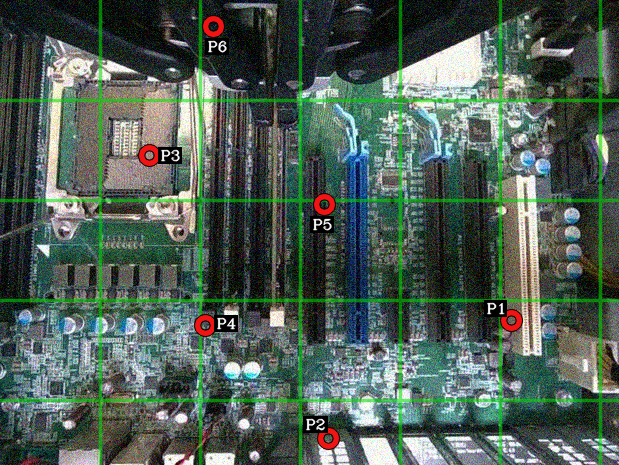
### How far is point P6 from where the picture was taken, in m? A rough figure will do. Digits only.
0.08

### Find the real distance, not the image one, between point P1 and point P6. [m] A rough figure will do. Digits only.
0.18

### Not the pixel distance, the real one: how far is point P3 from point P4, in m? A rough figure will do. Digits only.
0.09

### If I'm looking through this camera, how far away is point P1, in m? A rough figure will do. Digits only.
0.19

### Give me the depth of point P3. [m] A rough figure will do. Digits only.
0.19

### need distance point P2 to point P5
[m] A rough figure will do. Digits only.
0.11

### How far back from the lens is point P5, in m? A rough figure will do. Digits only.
0.19

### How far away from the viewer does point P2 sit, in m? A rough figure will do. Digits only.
0.18

